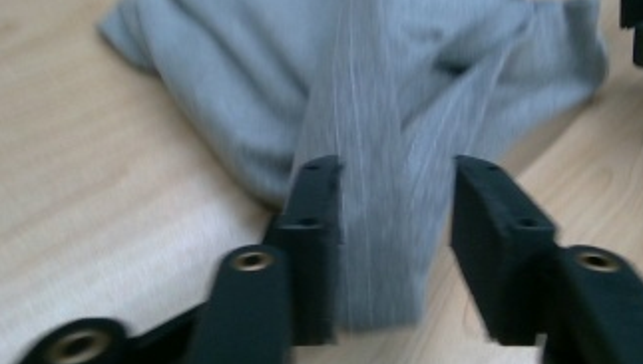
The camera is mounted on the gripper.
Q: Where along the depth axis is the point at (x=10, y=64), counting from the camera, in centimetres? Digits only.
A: 18.7
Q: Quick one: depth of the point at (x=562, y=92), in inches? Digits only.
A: 9.1
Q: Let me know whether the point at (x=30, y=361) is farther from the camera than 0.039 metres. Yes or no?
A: yes
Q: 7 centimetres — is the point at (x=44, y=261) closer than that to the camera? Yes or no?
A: no
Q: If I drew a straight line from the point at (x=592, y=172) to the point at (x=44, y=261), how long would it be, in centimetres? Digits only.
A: 23.8
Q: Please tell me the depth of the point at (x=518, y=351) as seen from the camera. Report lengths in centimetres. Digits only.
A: 15.5
